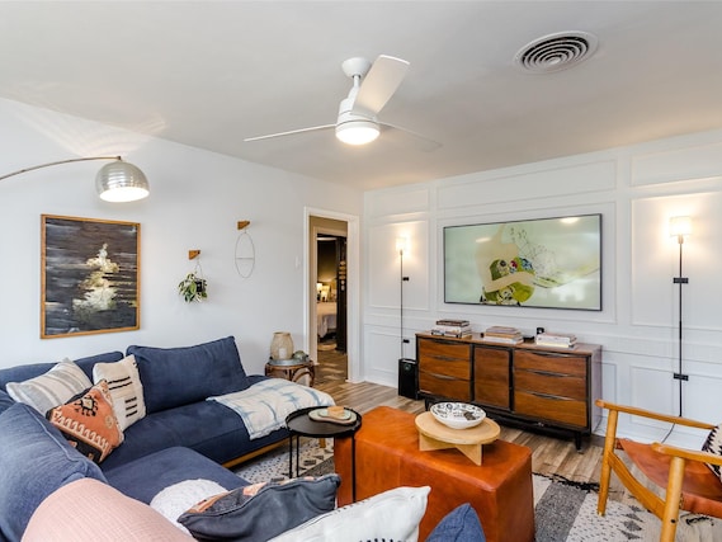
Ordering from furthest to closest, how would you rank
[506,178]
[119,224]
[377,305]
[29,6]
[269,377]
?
[377,305] > [506,178] > [269,377] > [119,224] > [29,6]

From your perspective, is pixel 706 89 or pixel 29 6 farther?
pixel 706 89

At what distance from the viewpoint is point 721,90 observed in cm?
254

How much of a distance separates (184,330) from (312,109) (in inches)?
82.7

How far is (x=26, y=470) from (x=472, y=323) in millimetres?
3987

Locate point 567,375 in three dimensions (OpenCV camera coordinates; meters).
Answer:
(1.66, 0.84, 3.34)

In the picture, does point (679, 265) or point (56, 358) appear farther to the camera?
point (679, 265)

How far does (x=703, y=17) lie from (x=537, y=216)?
91.0 inches

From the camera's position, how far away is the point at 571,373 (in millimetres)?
3328

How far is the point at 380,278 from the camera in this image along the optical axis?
205 inches

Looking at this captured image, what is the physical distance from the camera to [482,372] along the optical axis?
12.4 ft

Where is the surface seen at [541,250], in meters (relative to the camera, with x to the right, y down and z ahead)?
(1.72, -0.20, 3.98)

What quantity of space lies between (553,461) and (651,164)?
98.9 inches

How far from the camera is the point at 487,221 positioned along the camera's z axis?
4351mm

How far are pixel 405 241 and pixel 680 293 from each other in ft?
8.60

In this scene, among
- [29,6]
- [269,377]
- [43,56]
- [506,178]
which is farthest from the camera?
[506,178]

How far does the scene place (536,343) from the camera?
12.1ft

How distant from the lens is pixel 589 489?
2.65m

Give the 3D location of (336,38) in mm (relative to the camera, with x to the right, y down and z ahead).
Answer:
(-115, -1087, 1900)

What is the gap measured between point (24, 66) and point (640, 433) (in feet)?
16.5

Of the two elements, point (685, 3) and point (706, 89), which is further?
point (706, 89)

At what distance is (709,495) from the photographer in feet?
6.32

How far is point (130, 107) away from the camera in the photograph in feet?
8.60
